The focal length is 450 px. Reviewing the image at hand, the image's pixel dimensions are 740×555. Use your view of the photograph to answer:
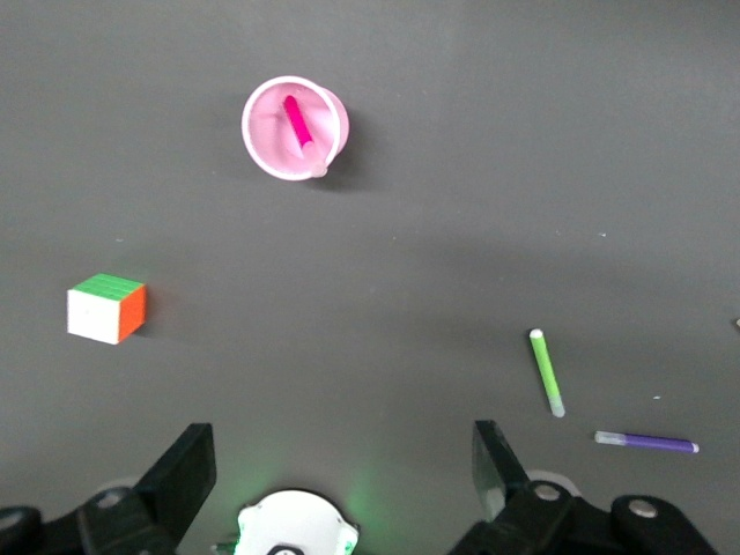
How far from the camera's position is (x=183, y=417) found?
644mm

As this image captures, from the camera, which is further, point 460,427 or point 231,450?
point 231,450

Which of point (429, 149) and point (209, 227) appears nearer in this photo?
point (429, 149)

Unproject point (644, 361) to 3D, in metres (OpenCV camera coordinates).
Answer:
(0.342, 0.100, 0.562)

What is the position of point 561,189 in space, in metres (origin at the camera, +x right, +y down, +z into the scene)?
(0.208, -0.104, 0.495)

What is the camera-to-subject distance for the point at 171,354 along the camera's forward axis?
0.607 meters

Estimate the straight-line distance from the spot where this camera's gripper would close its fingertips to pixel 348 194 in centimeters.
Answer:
38.5

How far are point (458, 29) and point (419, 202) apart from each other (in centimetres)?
17.9

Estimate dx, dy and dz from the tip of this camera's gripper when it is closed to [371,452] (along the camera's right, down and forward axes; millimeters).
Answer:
(8, 182, 478)

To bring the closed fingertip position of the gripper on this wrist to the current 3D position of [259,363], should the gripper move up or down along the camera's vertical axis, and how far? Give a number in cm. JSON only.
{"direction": "down", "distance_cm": 4.7}

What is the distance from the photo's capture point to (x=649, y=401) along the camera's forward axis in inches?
22.87

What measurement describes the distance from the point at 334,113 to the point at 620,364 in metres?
0.463

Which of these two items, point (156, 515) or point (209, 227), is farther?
point (209, 227)

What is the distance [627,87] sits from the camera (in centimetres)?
45.4

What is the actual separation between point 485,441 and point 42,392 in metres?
0.733

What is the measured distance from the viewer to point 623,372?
56.9 cm

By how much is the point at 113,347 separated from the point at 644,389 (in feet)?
2.324

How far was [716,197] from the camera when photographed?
486 mm

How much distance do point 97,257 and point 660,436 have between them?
0.775m

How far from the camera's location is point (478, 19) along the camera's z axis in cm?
44.2

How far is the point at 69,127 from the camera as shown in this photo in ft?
1.664

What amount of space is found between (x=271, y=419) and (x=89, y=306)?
0.899 ft

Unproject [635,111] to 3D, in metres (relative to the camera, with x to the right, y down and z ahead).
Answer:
(0.272, -0.178, 0.461)

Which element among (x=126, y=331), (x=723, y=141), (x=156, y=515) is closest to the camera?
(x=156, y=515)

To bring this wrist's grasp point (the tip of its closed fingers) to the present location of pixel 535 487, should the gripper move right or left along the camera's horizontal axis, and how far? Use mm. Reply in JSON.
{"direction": "right", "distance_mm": 50}

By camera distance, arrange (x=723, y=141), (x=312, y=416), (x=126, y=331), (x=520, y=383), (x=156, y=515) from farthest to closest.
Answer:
1. (x=312, y=416)
2. (x=520, y=383)
3. (x=126, y=331)
4. (x=723, y=141)
5. (x=156, y=515)

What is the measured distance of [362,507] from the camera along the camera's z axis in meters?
0.680
